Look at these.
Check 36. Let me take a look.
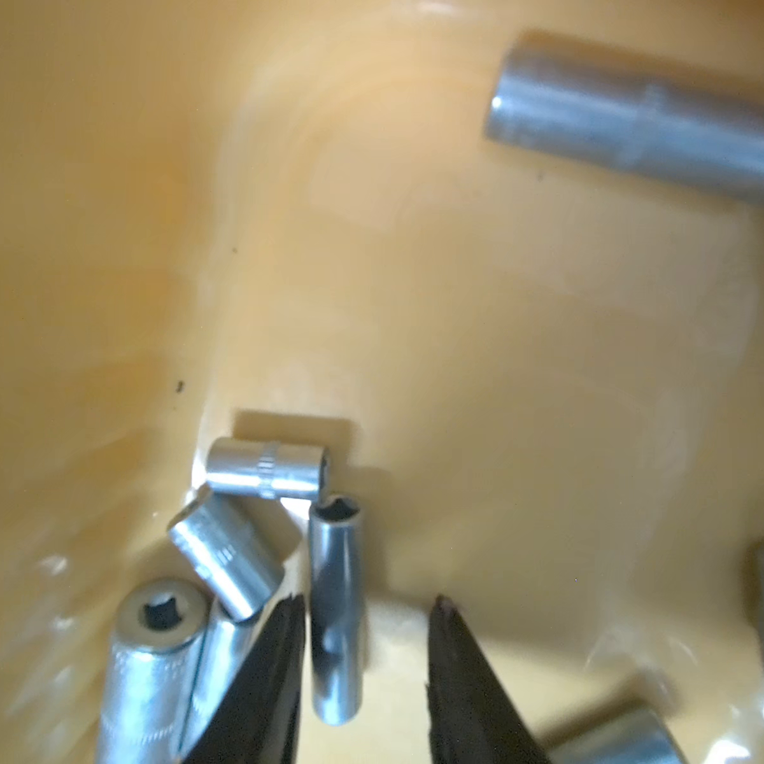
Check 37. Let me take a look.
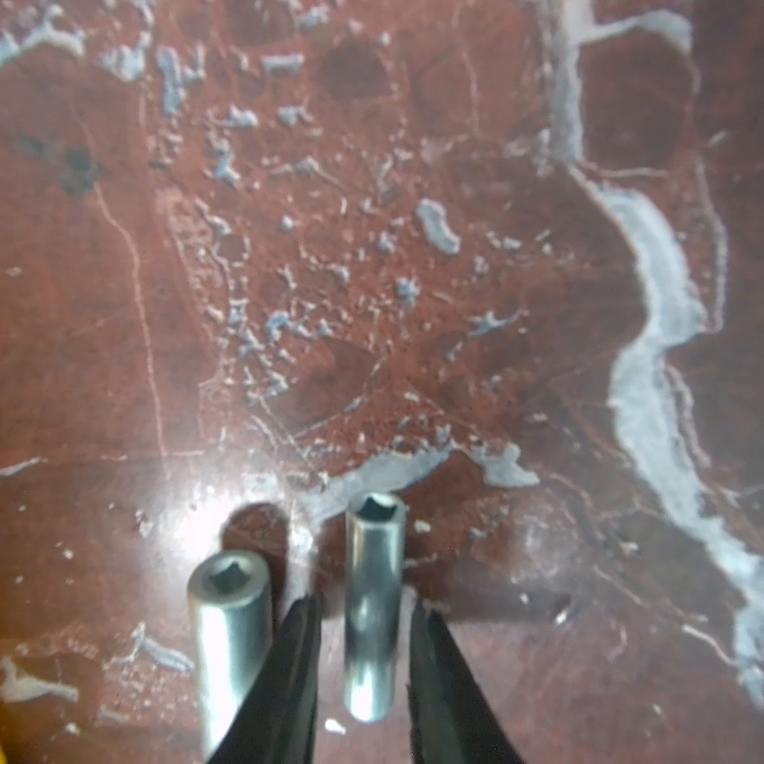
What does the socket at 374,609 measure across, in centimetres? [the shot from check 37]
1.2 centimetres.
